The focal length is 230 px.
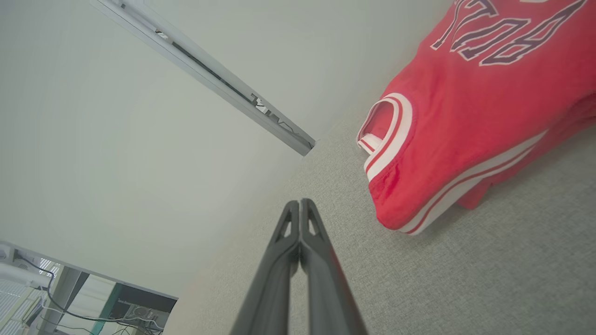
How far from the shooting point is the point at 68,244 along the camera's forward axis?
0.74m

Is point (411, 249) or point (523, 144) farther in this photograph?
point (411, 249)

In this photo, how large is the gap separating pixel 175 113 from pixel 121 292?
1.18m

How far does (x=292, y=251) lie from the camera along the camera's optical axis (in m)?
0.07

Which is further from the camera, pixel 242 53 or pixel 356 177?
pixel 242 53

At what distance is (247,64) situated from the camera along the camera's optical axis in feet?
1.79

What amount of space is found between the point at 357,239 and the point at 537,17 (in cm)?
23.9

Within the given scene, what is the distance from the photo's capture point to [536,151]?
0.475 ft

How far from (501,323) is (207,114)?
63.0 centimetres

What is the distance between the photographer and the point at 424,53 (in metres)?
0.23

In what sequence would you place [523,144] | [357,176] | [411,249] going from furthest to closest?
[357,176] > [411,249] > [523,144]

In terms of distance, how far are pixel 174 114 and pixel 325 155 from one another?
41.5 centimetres

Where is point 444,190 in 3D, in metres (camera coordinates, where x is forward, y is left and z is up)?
(0.158, -0.104, -0.017)

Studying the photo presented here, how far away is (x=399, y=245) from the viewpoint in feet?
0.67

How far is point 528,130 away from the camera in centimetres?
13.4

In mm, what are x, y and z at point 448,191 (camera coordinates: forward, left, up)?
(159, -107, -17)

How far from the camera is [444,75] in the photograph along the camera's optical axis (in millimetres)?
192

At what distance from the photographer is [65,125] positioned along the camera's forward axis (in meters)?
0.55

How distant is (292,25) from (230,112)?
0.26m

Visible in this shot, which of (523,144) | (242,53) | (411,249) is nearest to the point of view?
(523,144)

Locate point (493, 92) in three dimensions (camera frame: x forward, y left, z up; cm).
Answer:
(15.5, -13.8, 5.2)

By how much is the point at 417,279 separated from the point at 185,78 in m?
0.59

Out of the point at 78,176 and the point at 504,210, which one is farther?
the point at 78,176
